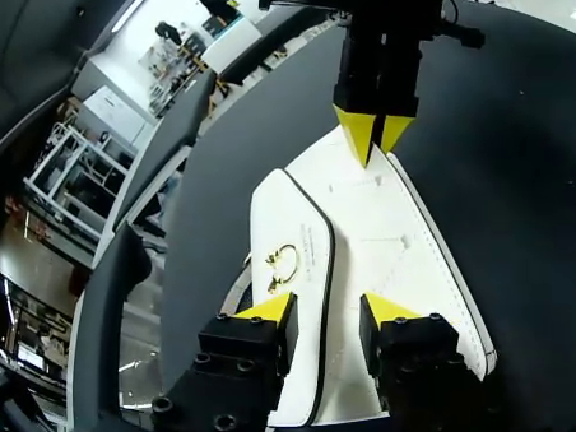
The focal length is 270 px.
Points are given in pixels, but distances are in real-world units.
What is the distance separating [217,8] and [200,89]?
3.26 metres

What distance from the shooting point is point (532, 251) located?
114 mm

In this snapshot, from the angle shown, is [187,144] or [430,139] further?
[187,144]

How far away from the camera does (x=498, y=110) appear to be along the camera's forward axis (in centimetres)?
16.9

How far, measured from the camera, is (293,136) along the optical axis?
1.214 feet

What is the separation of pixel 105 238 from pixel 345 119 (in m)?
1.70

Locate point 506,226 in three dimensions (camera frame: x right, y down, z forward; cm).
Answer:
(14.1, 0.9, 13.3)

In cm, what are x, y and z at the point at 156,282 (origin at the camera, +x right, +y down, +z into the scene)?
(-100.6, 50.2, 182.7)

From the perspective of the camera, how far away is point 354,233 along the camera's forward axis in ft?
0.49

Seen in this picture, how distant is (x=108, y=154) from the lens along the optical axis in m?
3.82

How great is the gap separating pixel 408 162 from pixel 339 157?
7.2 cm

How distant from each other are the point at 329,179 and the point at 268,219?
5.7 cm

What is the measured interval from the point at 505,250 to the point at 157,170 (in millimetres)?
1226

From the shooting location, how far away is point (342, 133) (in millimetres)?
200

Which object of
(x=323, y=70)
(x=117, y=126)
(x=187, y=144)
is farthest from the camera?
(x=117, y=126)

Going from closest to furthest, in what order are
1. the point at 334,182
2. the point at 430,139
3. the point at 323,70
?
the point at 334,182 → the point at 430,139 → the point at 323,70

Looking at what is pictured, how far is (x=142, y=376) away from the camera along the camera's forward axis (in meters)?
1.54

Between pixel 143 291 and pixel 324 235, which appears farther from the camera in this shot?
pixel 143 291

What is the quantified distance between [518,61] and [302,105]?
0.32 meters

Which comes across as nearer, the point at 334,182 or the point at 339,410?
the point at 339,410

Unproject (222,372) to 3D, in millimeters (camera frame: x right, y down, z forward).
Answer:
(-22, 49, 73)

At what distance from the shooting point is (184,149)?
1041mm

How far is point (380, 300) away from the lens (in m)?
0.11
